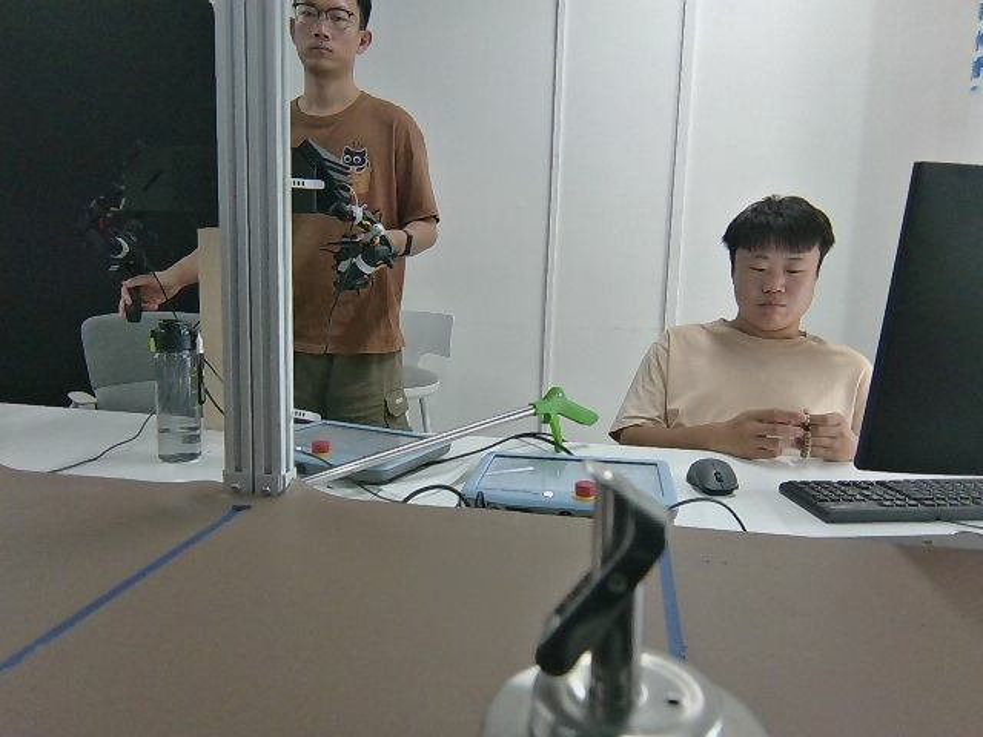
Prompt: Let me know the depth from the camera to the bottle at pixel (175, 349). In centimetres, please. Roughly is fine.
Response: ~117 centimetres

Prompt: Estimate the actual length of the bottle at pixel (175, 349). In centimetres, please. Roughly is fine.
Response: ~24 centimetres

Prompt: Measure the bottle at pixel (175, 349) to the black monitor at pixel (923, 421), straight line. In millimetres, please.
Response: ~1066 millimetres

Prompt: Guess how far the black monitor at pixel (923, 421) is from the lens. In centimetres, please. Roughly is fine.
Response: ~73 centimetres

